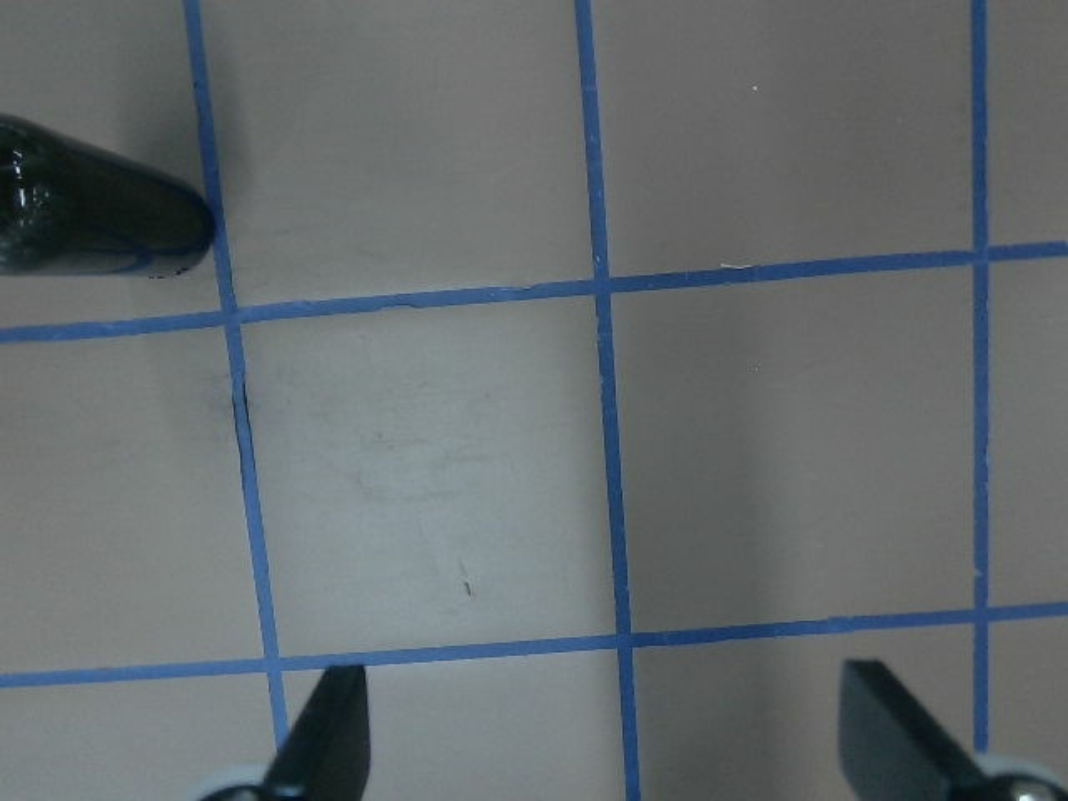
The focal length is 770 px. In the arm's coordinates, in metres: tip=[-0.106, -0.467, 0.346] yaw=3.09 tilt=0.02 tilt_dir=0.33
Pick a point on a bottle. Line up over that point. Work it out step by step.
Bottle: pixel (84, 209)
Where the gripper would land: (568, 430)
Offset right in the picture ~ -0.227 m
Offset up in the picture ~ 0.128 m
Picture right, in the arm's axes = (cos(yaw), sin(yaw)) = (cos(3.09), sin(3.09)) = (-0.999, 0.052)
Picture up, in the arm's axes = (-sin(yaw), cos(yaw)) = (-0.052, -0.999)
Move = offset right * picture right + offset up * picture up = -0.227 * (-0.999, 0.052) + 0.128 * (-0.052, -0.999) = (0.220, -0.140) m
New position = tip + move = (-0.106, -0.467) + (0.220, -0.140) = (0.114, -0.607) m
Distance to move = sqrt(0.220**2 + (-0.140)**2) = 0.261 m
Lined up to begin with (within 0.02 m)? 0.261 >= 0.02, so no
